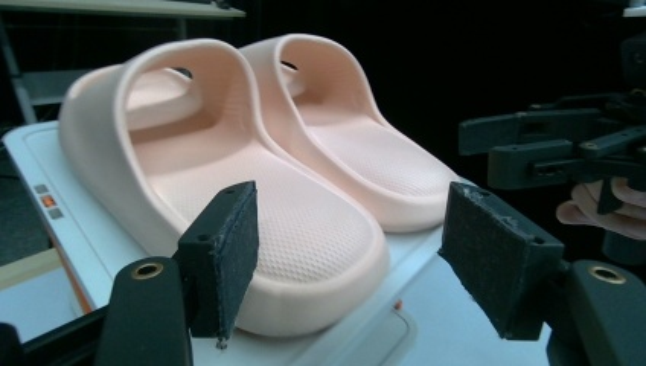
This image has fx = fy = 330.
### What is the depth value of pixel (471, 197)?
89 mm

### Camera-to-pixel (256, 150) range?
197 mm

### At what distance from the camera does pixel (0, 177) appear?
1439 mm

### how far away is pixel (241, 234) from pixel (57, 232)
130 mm

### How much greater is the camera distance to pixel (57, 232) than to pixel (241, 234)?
74 mm

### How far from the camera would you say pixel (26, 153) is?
207 mm

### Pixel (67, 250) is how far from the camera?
149 mm

